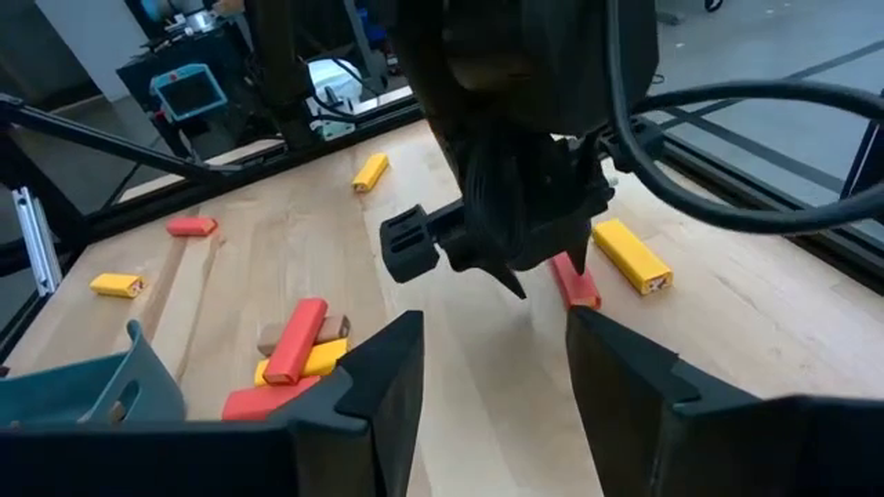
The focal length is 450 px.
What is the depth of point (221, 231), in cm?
57.8
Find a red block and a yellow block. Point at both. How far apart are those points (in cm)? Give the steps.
Red block: at (290, 354), depth ~ 32.9 cm
Yellow block: at (645, 271), depth ~ 31.4 cm
Gap across the image ~ 26.2 cm
Depth gap = 32.9 - 31.4 = 1.5 cm
Straight-line distance = sqrt(gap across the image**2 + depth gap**2) = sqrt(26.2**2 + 1.5**2) = 26.2 cm
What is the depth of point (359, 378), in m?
0.072
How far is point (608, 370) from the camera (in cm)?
8.1
